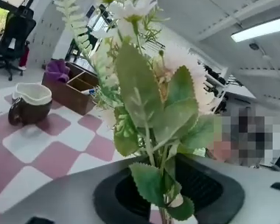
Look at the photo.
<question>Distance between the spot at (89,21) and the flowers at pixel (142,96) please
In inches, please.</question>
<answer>Just about 188.7 inches.</answer>
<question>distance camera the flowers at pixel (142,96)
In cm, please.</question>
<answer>Looks like 8.9 centimeters.</answer>
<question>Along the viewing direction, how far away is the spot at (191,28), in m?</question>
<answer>Approximately 2.379 meters.</answer>
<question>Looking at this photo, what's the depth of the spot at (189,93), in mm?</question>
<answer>Estimated at 84 millimeters.</answer>
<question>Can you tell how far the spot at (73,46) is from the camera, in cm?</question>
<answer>That's 325.7 centimeters.</answer>
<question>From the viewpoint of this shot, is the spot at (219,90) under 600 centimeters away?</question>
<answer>Yep.</answer>
